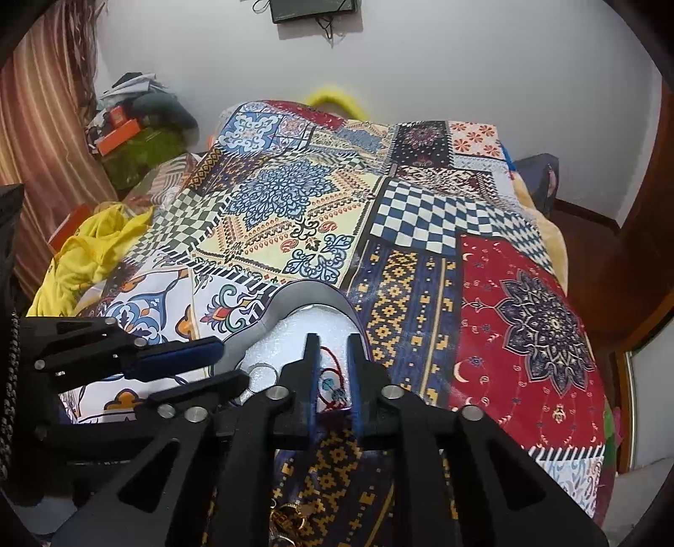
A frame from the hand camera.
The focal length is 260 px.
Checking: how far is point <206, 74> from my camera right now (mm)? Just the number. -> 1036
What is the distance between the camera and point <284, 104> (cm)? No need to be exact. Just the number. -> 58
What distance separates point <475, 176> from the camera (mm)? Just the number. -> 455
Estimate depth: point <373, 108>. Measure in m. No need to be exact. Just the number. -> 1.11
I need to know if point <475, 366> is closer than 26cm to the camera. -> Yes.
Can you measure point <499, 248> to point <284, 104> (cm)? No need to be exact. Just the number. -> 63
